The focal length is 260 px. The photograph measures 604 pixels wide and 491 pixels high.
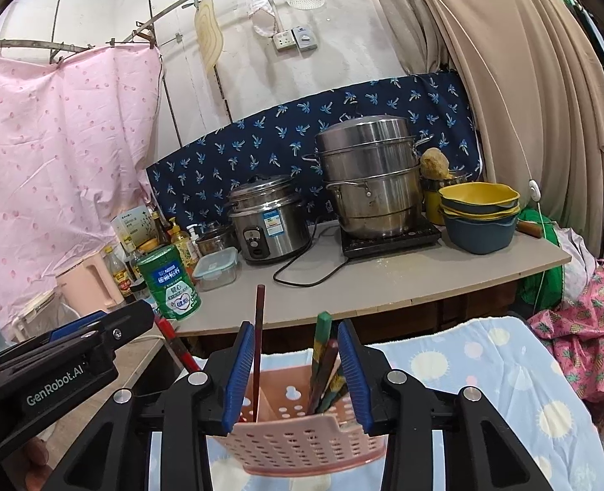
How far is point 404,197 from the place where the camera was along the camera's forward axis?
2.116 feet

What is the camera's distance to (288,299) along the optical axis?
60.9 cm

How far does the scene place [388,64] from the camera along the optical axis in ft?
2.950

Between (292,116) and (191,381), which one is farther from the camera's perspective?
(292,116)

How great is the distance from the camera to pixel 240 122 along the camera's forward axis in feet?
3.125

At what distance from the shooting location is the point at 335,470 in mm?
222

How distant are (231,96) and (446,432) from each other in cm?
126.8

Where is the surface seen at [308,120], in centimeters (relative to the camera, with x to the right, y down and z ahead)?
(2.7, -48.6, 92.4)

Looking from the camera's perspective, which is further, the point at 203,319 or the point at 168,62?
the point at 168,62

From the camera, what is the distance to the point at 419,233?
0.660 metres

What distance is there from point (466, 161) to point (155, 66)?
1.455 metres

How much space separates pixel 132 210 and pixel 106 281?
23.81 inches

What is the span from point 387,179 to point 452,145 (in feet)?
1.482

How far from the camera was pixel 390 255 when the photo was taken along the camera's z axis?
690mm

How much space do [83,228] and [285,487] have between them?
0.992 m

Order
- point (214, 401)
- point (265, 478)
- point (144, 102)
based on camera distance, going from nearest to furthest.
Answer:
1. point (214, 401)
2. point (265, 478)
3. point (144, 102)

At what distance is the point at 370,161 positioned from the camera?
0.605m

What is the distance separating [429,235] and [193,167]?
0.971 m

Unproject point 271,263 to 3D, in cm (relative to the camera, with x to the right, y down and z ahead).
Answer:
(-10.1, 5.8, 85.3)

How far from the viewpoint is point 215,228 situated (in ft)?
3.403

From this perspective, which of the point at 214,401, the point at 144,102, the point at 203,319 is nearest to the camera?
the point at 214,401

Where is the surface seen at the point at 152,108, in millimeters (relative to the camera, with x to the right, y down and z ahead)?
(-724, -691, 991)

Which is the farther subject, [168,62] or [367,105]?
[168,62]
